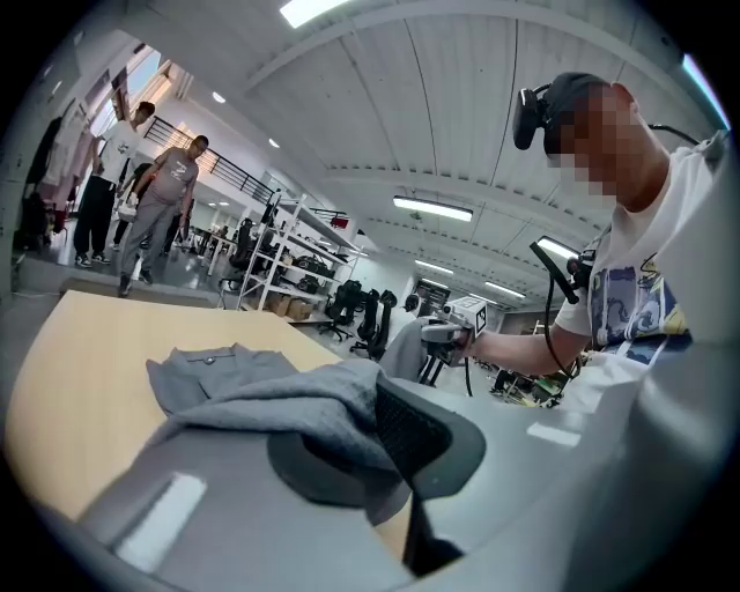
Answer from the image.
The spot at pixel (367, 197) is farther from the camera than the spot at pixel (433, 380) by 0.77 m.
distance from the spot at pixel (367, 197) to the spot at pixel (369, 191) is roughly 0.27 m
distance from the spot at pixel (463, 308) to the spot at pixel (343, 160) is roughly 3.04 m
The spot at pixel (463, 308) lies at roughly 0.37 m from the camera.
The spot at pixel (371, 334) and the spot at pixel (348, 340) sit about 0.89 m from each other.
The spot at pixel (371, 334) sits 2.72 m from the camera.
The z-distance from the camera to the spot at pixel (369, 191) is 3.10 m.
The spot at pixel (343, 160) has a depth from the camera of 2.41 m.
